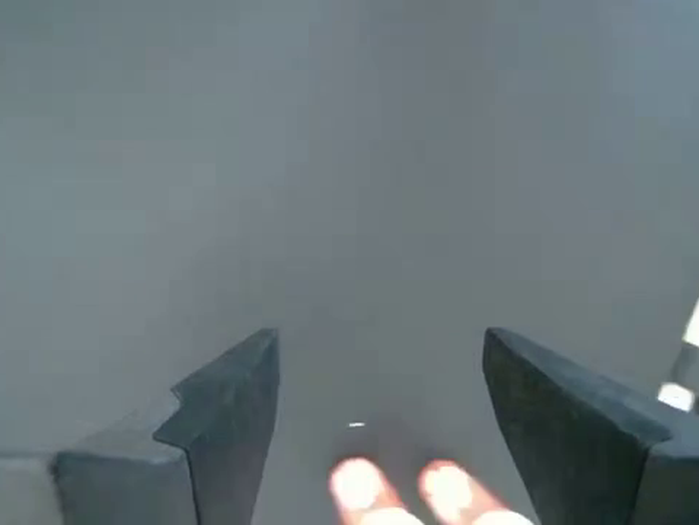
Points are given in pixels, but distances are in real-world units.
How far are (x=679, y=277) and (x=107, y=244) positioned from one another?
29.4 centimetres

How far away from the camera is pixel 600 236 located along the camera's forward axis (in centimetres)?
25.3

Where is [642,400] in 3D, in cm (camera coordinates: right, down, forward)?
(4.2, 2.0, 6.9)

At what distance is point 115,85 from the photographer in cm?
19.6

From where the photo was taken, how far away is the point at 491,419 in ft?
0.778

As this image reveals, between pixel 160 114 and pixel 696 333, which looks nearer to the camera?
pixel 160 114

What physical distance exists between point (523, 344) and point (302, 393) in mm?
142

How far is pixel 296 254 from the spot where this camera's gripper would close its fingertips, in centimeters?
11.1

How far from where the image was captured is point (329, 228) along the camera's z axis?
218 mm

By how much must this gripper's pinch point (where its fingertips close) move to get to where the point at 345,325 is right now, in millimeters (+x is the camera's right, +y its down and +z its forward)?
(-9, 9, 110)

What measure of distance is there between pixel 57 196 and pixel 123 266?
39mm

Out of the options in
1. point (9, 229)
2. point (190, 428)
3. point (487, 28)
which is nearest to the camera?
point (190, 428)

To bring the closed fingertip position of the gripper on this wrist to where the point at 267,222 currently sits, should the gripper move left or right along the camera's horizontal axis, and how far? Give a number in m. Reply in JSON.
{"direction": "left", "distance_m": 0.044}

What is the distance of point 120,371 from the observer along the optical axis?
19.6 centimetres

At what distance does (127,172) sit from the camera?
197 mm

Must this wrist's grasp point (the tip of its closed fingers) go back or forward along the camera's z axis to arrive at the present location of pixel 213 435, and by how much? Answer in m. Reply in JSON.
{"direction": "back", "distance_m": 0.044}

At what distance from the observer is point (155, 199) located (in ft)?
0.655

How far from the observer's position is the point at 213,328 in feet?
0.672

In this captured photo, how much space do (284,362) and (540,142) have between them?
16.9 centimetres

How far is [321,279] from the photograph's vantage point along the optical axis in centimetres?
21.7

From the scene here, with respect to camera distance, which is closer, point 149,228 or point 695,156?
point 149,228

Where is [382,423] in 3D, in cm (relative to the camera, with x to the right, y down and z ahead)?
(1.5, 7.6, 22.3)

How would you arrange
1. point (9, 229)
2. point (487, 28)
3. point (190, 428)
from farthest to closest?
point (487, 28) > point (9, 229) > point (190, 428)

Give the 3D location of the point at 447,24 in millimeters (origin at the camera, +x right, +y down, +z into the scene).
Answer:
(48, -117, 232)

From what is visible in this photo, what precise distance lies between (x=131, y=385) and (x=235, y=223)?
0.269 feet

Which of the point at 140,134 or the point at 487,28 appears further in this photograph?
the point at 487,28

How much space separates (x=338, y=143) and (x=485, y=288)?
101mm
